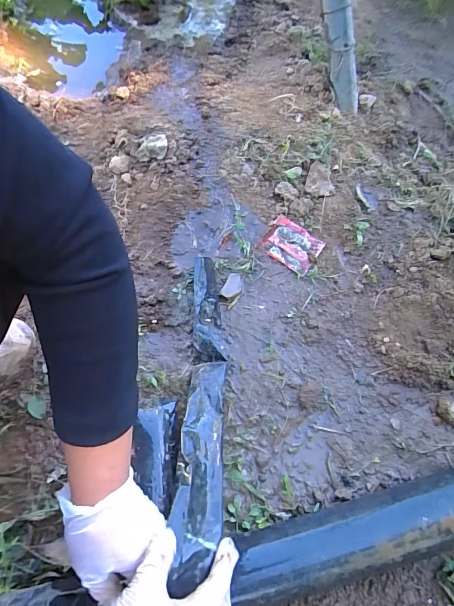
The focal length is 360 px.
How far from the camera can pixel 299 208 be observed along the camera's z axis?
0.652m

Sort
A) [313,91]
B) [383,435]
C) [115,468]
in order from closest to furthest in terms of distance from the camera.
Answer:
1. [115,468]
2. [383,435]
3. [313,91]

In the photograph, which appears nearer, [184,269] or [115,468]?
[115,468]

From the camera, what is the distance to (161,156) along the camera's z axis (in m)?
0.664

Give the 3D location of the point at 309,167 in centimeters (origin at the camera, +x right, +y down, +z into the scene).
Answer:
(15.4, -25.2, 67.8)

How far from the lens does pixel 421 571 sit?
466mm

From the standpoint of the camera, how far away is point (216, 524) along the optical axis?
38.7 cm

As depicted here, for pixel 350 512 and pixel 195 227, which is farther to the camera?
pixel 195 227

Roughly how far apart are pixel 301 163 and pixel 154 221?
0.293m

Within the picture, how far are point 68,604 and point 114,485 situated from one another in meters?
0.223

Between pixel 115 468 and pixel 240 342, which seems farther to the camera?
pixel 240 342

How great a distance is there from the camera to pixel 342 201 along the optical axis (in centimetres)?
67.6

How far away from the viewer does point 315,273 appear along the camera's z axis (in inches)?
24.43

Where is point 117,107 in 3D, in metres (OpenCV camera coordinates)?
(-0.234, -0.417, 0.777)

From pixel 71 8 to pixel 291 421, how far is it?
4.609ft

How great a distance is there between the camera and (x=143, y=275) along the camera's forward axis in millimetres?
613

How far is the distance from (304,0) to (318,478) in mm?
1127

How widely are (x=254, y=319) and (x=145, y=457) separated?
0.267 metres

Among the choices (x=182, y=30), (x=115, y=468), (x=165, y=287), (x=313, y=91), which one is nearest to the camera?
(x=115, y=468)

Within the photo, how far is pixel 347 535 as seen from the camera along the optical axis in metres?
0.435

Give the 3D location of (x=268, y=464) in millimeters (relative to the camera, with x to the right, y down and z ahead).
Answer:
(60, 233, 525)

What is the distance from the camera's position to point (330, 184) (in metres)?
0.681

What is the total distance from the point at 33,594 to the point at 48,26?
1.375m
